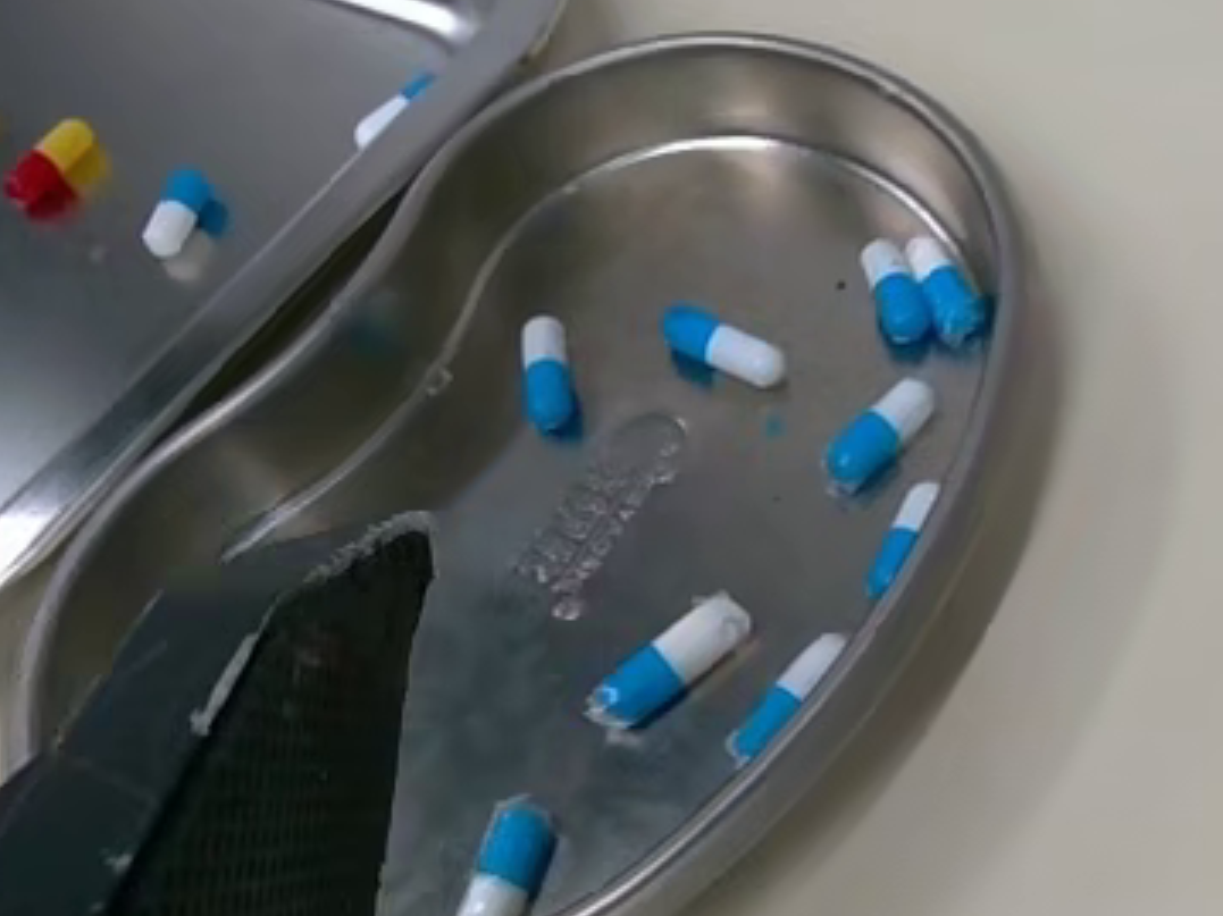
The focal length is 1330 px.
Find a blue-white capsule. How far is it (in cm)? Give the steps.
Position in the image: (860, 454)
Endpoints: (831, 483), (929, 384)
Size in pixels = sqrt((929 - 831)^2 + (483 - 384)^2) = 139 px
Actual size ≈ 2.3 cm
Depth = focal length * actual size / size in pixels = 1330 * 2.3 / 139 = 22.0 cm
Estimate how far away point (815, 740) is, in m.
0.166
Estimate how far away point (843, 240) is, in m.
0.233
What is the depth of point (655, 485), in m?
0.214
